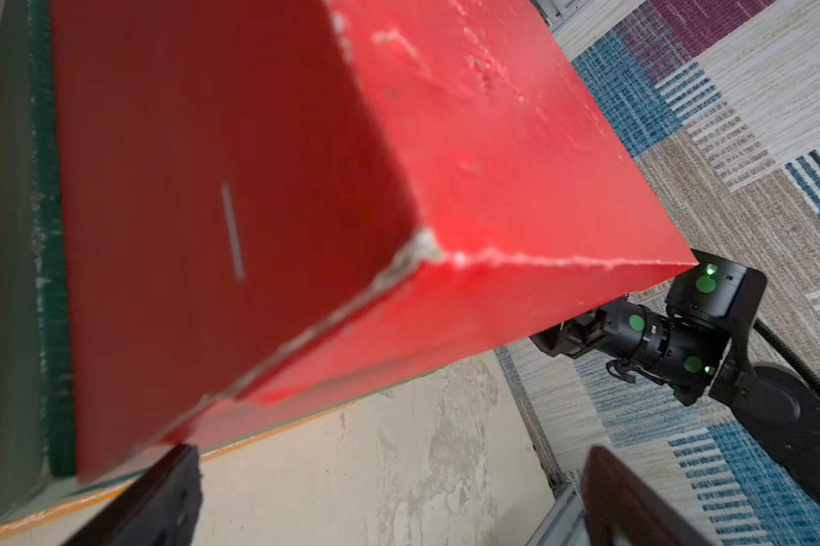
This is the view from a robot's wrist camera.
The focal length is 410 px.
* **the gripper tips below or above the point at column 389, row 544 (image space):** above
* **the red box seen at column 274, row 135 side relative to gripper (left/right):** left
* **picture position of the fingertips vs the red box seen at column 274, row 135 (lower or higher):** lower
